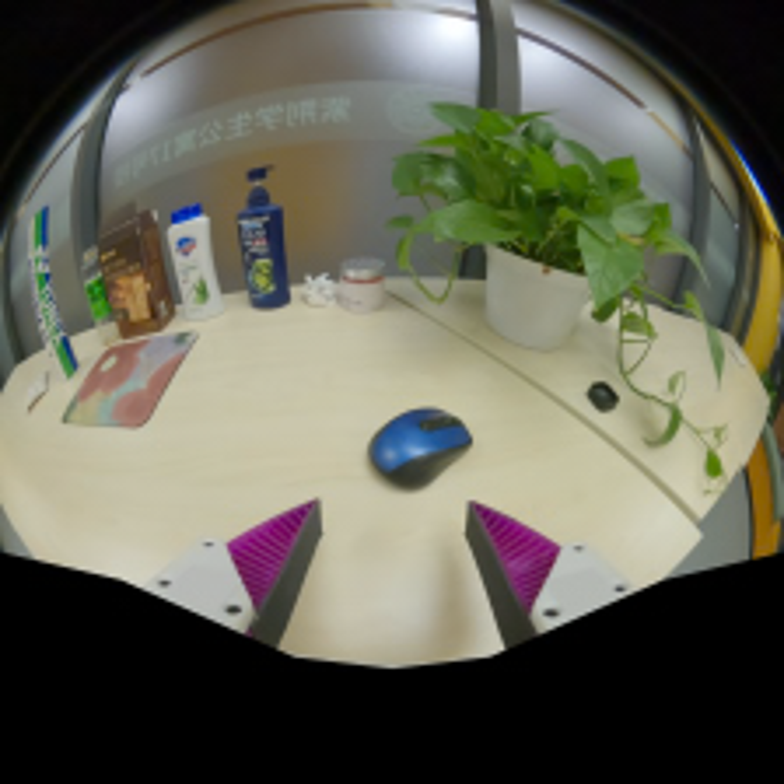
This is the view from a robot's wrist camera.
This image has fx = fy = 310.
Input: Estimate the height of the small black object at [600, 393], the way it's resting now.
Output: Its top is 1.8 centimeters up.
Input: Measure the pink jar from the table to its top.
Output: It stands 7.0 centimeters high.
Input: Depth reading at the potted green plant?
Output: 26.6 centimeters, roughly.
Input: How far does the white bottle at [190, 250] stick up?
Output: I'd say 18.3 centimeters.
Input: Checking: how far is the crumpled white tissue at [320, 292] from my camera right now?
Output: Looks like 46.9 centimeters.
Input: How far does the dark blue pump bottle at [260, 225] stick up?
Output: I'd say 18.0 centimeters.
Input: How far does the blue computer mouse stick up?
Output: It stands 3.8 centimeters high.
